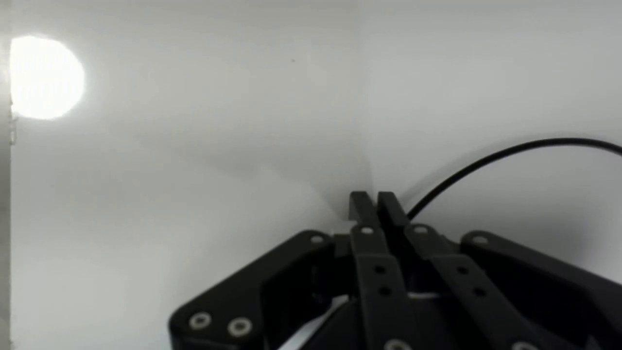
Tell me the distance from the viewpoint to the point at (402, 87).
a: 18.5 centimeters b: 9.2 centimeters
a: 18.5 centimeters
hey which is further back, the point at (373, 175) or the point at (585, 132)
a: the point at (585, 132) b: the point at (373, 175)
a: the point at (585, 132)
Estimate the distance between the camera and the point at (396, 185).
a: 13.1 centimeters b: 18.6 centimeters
b: 18.6 centimeters
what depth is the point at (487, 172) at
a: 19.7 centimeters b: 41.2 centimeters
a: 19.7 centimeters
